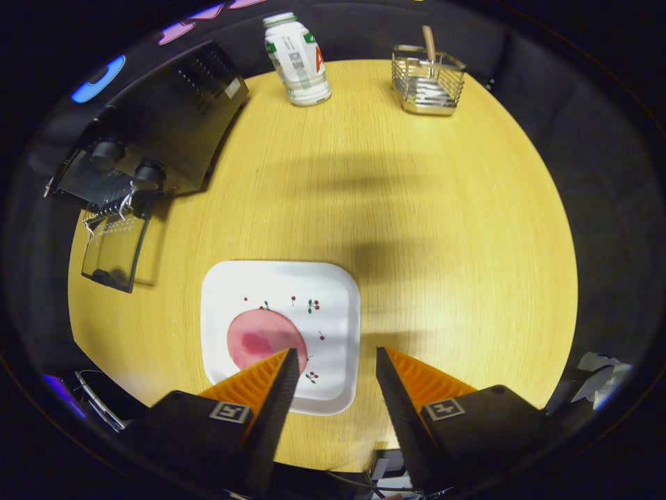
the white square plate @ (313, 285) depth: 199 millimeters
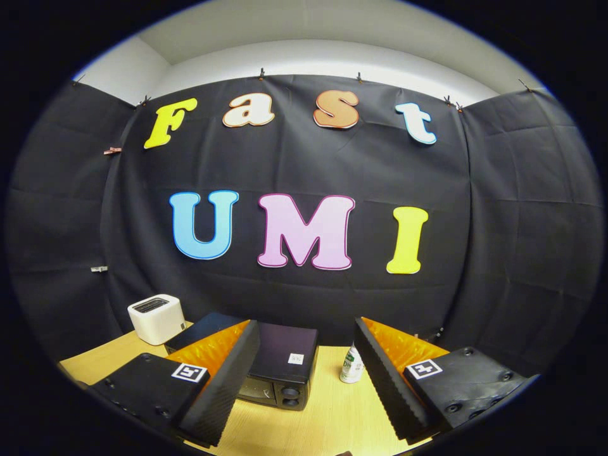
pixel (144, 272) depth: 799 millimeters
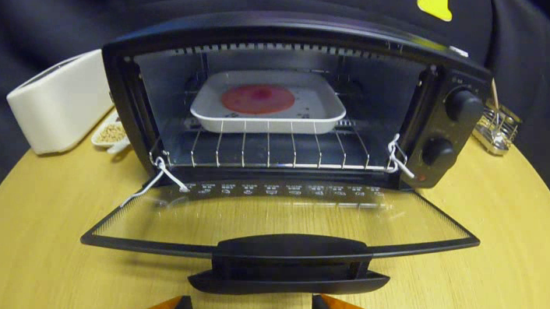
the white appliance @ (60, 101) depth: 297 millimeters
